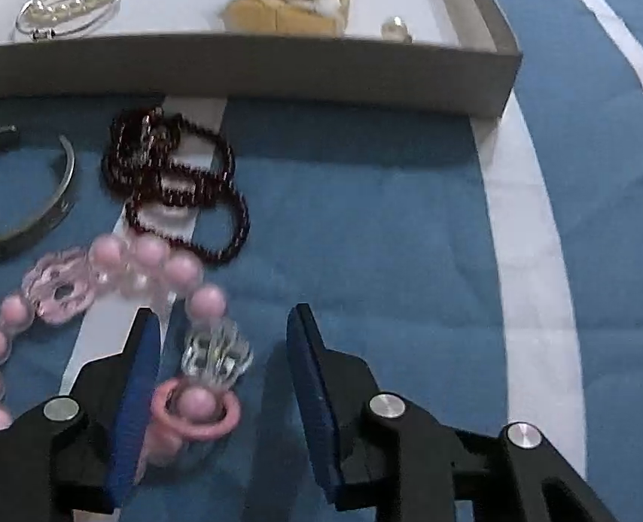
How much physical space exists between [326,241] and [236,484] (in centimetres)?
7.9

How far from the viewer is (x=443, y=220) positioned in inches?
6.17

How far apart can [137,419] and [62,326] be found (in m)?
0.066

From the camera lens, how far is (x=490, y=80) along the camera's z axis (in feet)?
0.540

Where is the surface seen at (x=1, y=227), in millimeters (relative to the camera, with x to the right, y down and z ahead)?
(-119, -10, 144)

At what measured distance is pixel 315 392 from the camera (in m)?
0.088

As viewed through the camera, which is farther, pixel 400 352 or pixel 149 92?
pixel 149 92

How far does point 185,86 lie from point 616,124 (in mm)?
208

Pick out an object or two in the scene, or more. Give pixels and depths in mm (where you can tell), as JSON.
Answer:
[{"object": "dark red bead bracelet", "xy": [177, 182]}, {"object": "grey tray", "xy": [203, 69], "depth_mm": 167}, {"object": "grey cuff bangle", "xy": [7, 197]}, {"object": "pink bead bracelet", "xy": [113, 310]}]

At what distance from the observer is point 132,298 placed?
135 millimetres

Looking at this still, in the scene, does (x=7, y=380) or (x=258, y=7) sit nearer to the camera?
(x=7, y=380)

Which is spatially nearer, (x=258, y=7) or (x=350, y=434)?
(x=350, y=434)

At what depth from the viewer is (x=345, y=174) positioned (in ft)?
0.542

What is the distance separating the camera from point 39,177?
157mm

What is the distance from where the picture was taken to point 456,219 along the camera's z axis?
15.7cm

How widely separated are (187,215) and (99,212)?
33mm

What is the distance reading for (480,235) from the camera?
6.07 inches

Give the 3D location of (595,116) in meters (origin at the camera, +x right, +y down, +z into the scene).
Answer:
(0.139, -0.064, 0.193)
